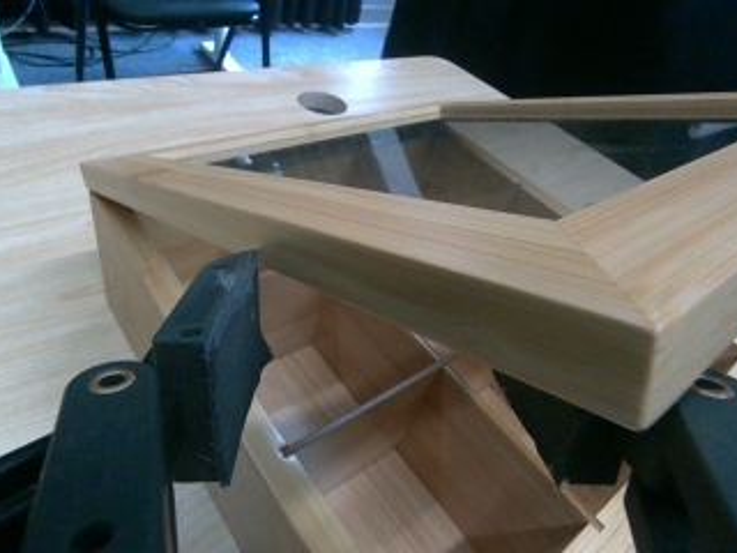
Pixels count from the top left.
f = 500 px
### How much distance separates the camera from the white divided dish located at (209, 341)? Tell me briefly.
I don't see a white divided dish.

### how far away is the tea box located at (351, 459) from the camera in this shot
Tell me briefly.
The camera is separated from the tea box located at (351, 459) by 7.8in.

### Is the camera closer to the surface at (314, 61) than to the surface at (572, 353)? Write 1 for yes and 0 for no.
0

